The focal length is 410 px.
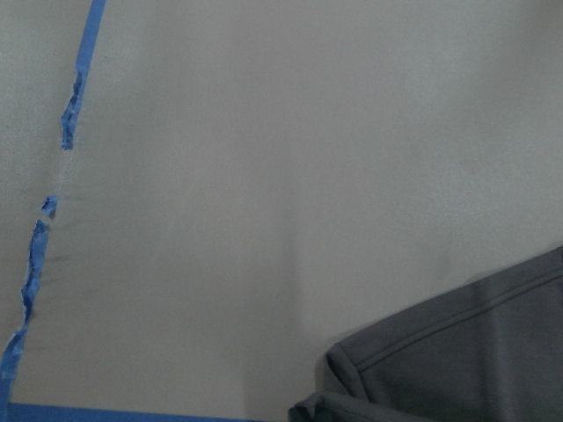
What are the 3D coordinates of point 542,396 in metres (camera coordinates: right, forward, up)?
(0.129, 0.201, -0.090)

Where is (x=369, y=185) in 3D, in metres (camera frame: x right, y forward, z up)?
(0.051, 0.239, 0.016)

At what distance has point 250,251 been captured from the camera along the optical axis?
0.747 feet

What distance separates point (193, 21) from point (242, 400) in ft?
0.783

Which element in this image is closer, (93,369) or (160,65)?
(93,369)

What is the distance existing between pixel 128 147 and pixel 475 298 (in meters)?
0.215

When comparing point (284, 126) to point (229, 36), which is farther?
point (229, 36)

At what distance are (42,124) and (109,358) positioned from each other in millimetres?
150

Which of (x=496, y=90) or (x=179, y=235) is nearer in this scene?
(x=179, y=235)

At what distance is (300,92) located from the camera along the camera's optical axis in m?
0.259

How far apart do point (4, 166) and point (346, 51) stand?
0.736ft

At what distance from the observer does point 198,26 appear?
0.904ft

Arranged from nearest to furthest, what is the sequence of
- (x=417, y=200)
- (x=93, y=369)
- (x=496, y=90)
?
(x=93, y=369)
(x=417, y=200)
(x=496, y=90)

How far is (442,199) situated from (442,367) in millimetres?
92

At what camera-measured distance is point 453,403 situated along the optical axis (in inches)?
7.92

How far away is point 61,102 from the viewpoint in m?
0.259

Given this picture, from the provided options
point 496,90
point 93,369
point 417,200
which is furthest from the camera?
point 496,90

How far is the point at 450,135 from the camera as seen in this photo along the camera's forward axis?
0.248 m

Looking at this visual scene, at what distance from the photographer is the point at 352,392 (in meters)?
0.203

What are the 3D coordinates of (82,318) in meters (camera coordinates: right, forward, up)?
(-0.106, 0.218, -0.056)

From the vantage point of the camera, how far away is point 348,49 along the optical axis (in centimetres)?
26.8

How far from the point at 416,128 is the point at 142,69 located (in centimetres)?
17.8

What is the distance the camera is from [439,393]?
0.665ft
